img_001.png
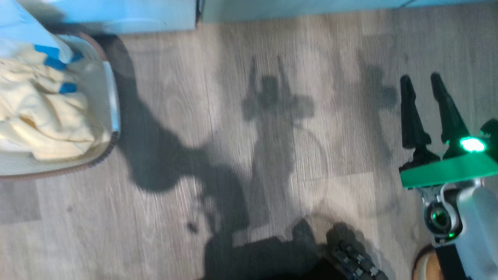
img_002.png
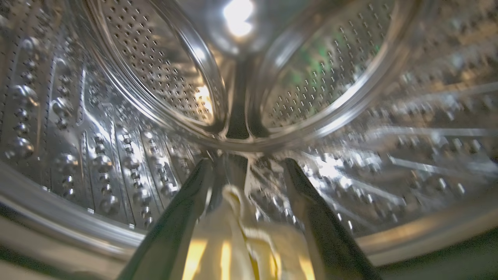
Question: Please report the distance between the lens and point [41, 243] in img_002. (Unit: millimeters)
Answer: about 131 mm

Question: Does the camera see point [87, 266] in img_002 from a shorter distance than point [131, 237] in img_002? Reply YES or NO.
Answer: YES

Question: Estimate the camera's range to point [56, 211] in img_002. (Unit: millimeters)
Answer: about 152 mm

